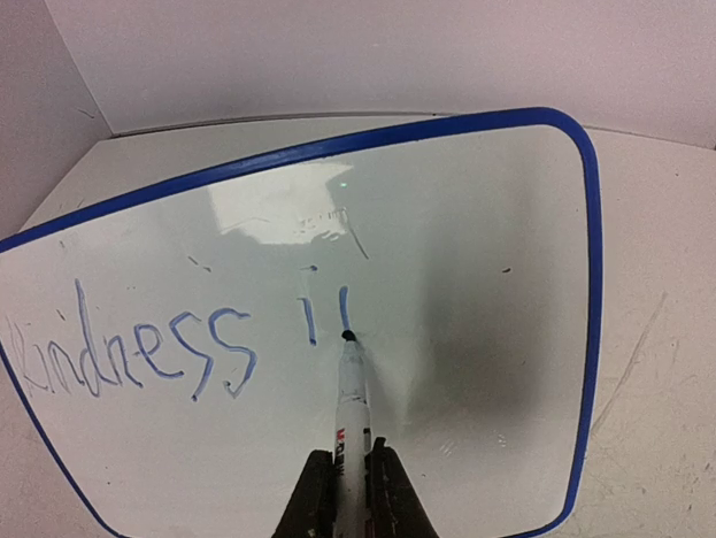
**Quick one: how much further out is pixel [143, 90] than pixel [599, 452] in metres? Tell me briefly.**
Around 0.414 m deeper.

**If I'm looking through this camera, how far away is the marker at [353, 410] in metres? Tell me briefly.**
Roughly 0.108 m.

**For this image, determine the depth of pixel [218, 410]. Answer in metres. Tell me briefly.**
Estimated at 0.154 m.

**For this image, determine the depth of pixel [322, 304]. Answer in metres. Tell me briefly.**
Around 0.137 m.

